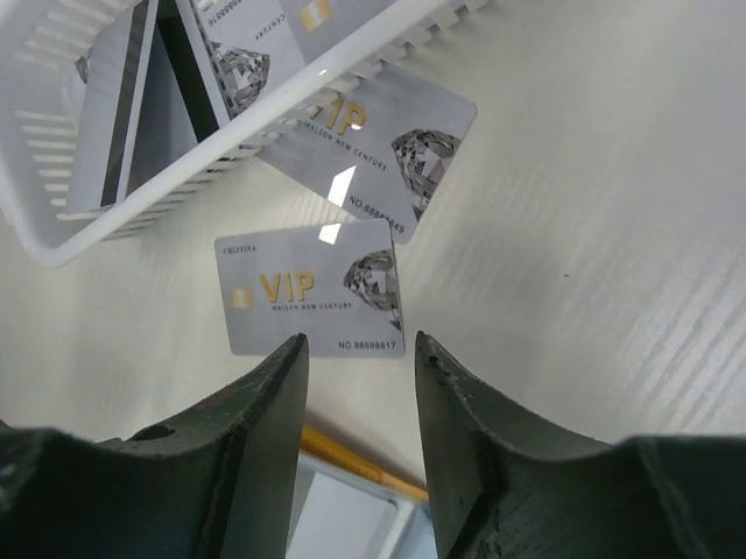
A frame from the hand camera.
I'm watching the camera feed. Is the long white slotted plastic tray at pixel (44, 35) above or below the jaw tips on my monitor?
above
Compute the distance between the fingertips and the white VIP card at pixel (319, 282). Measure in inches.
roughly 1.8in
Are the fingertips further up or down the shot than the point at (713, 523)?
up
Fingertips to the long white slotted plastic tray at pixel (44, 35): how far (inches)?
roughly 7.6in
